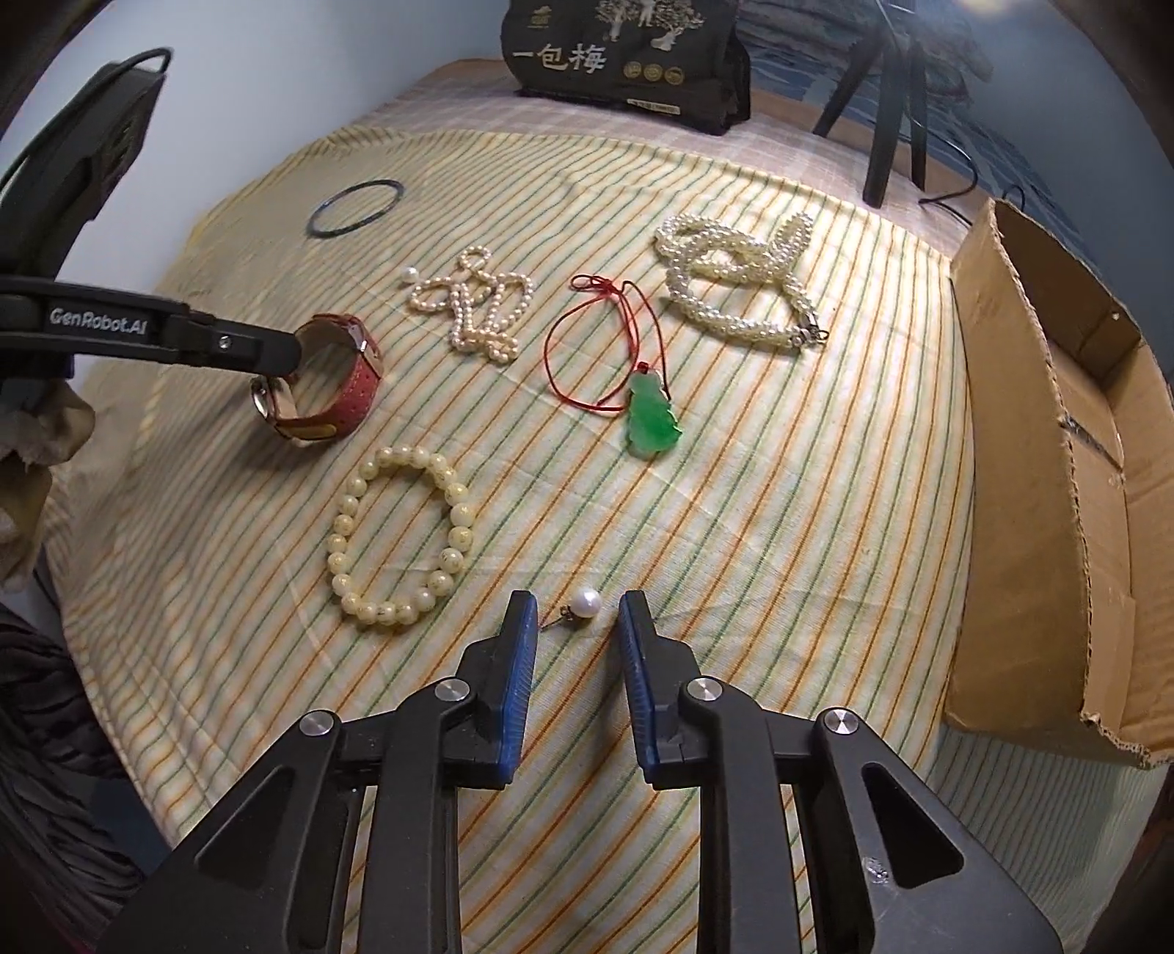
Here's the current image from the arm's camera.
what move in the camera's directions, left/right, up/down and forward/back, gets the pearl at (585, 601) to where the yellow striped cloth at (797, 541) is? Right by 66 millimeters, up by 15 millimeters and forward by 4 millimeters
Starting from the yellow striped cloth at (797, 541), which way in the image do you go to reach the watch: up or down? Up
To place the watch at the yellow striped cloth at (797, 541), which direction across the image would it travel, left or right? Right
In the wrist camera's frame, what's the left/right, up/down and forward/back translation from the yellow striped cloth at (797, 541) to the green pendant at (654, 432)? Left by 43 millimeters, up by 35 millimeters and forward by 18 millimeters
Is the green pendant narrow enough to fit between gripper fingers that open to 30 millimeters? Reply YES or NO. YES
